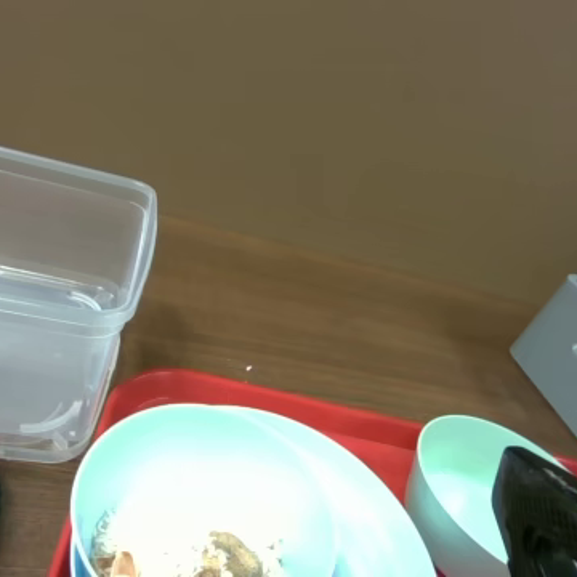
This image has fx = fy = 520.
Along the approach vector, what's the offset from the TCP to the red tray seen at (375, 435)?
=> Approximately 22.0 cm.
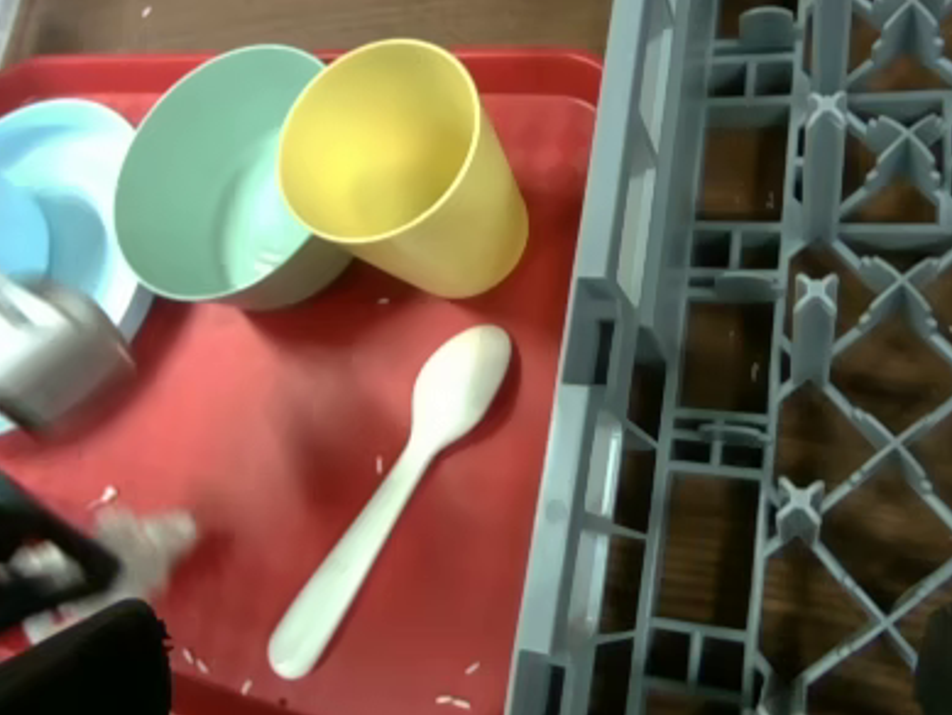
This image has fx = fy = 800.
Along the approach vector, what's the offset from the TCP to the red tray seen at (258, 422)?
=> Approximately 23.1 cm.
